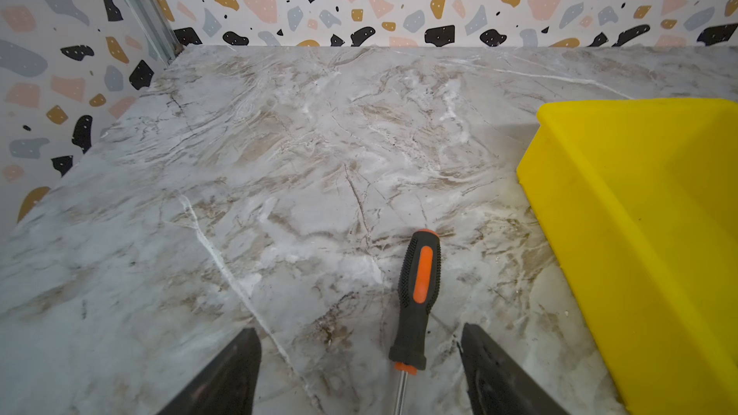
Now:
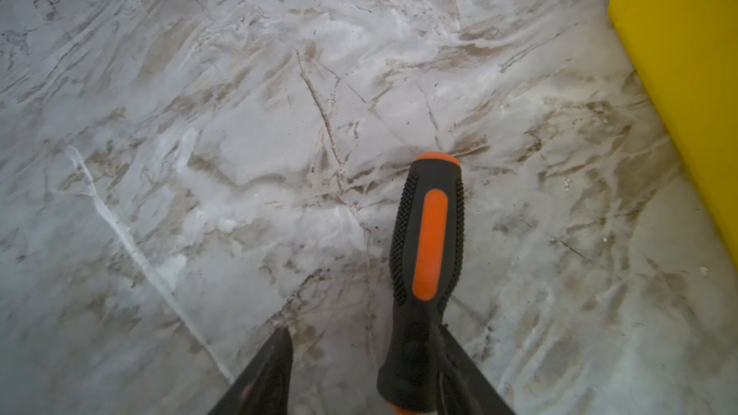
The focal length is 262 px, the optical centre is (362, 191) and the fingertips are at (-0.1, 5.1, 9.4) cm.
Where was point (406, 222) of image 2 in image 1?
[411, 262]
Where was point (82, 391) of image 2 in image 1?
[170, 360]
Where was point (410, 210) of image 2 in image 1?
[413, 256]
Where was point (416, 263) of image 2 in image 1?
[415, 282]
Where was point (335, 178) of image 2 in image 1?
[364, 239]
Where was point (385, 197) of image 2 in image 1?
[395, 254]
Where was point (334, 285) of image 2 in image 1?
[361, 302]
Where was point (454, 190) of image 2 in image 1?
[436, 249]
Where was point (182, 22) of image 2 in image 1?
[271, 134]
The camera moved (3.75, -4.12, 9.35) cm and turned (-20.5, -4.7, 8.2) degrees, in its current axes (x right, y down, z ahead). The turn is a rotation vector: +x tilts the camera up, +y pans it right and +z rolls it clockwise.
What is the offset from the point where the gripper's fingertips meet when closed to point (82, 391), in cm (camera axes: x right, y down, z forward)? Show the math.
Match in image 1: (170, 360)
Lens distortion: small
Without the rotation = (170, 360) rotated by (20.5, 4.7, -8.2) degrees = (241, 262)
Disparity in x = 241 - 82 = 159 px
Pixels from centre = 241 - 362 = -121 px
Depth = (focal length * move right - pixels from centre * move ahead) / disparity = (262 * 3.75 - (-121) * 9.35) / 159 = (982.5 - (-1131.35)) / 159 = 2113.85 / 159 = 13.3 cm
Right of the camera ~ -14.3 cm
Down from the camera ~ 9.5 cm
Offset = (right, down, depth) - fingertips = (-14.3, 9.5, 13.3) - (-0.1, 5.1, 9.4) = (-14.2, 4.4, 3.9) cm
Between the fingers? no
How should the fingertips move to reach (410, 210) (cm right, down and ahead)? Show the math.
Match in image 1: (413, 256)
Lens distortion: small, but non-square pixels can throw off triangulation
Depth by eye ~ 11.0 cm
Right of the camera = (x - centre x) * depth / focal length = (410 - 362) * 11.0 / 262 = 2.0 cm
Down from the camera = (y - centre y) * depth / focal length = (210 - 191) * 11.0 / 262 = 0.8 cm
Offset = (right, down, depth) - fingertips = (2.0, 0.8, 11.0) - (-0.1, 5.1, 9.4) = (2.1, -4.3, 1.6) cm
Between the fingers? no
